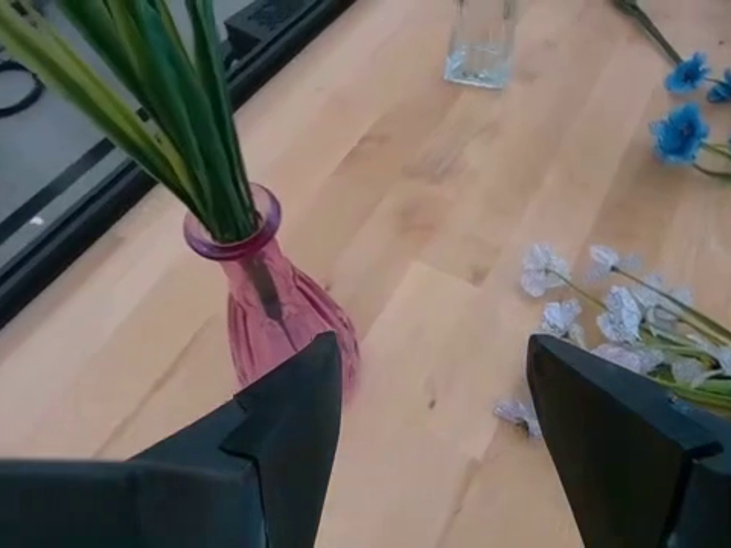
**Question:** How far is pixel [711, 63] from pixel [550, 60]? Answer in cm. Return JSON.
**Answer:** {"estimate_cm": 14.1}

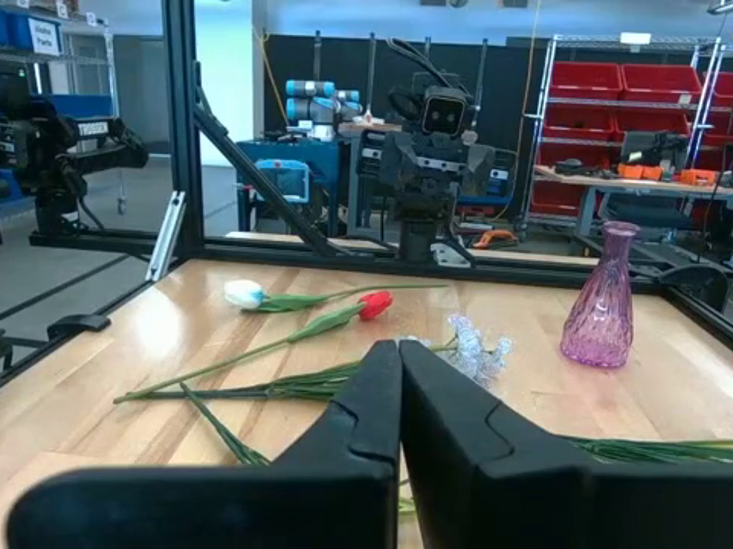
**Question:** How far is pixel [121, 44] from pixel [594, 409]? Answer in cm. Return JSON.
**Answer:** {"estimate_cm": 546.8}

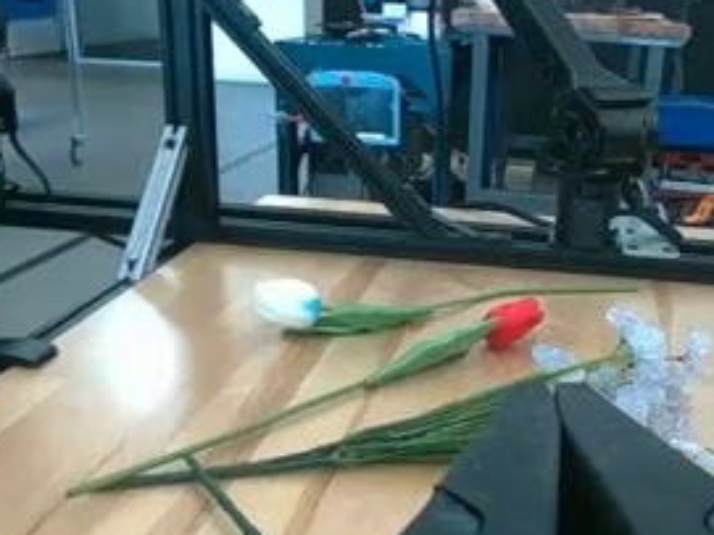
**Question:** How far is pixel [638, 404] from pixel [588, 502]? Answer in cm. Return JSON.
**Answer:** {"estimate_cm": 38.4}

